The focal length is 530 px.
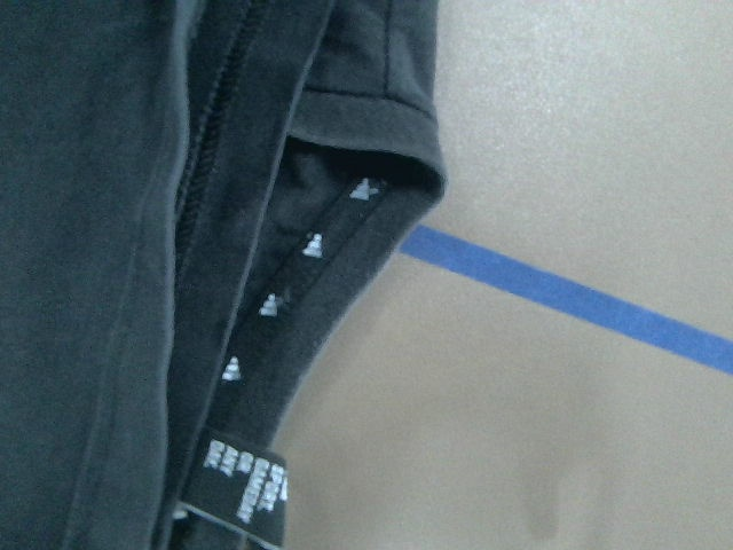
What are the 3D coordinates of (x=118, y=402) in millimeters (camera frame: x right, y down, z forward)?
(-63, 33, 133)

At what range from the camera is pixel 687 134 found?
165mm

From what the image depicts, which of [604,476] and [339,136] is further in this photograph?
[604,476]

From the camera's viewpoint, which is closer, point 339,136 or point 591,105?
point 339,136

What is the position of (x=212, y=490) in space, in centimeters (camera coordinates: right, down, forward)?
(-4.0, 5.7, 13.7)

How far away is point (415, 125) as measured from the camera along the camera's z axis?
140mm

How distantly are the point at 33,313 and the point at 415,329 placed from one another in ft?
0.328

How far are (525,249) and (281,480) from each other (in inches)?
3.78

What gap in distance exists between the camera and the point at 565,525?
159 mm

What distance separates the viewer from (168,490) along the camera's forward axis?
0.444ft

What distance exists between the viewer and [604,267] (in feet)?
0.529

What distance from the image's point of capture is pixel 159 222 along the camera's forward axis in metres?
0.133

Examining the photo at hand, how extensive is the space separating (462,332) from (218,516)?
0.271 feet

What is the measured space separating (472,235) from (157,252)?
87 millimetres

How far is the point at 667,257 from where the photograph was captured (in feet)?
0.538

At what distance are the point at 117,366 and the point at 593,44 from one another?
164 mm

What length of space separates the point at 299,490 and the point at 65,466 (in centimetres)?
6.1

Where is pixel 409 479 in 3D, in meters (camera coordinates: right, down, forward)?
(0.012, 0.060, 0.153)

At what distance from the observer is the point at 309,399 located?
0.492ft

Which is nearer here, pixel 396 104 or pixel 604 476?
pixel 396 104

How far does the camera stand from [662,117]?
0.164 metres
